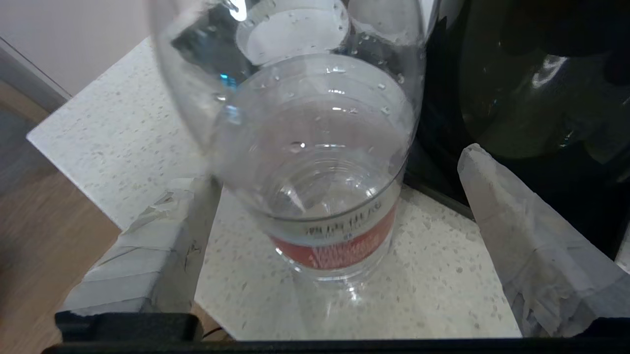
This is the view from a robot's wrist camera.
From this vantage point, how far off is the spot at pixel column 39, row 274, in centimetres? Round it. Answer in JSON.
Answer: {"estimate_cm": 111}
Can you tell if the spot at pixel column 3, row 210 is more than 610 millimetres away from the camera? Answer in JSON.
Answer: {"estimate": true}
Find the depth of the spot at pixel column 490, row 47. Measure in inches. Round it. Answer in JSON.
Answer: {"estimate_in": 5}
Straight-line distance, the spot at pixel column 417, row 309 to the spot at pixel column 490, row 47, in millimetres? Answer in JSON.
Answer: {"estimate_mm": 141}
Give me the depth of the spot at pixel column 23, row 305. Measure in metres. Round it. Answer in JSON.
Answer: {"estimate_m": 1.07}
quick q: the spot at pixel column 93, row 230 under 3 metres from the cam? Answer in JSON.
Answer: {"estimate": true}
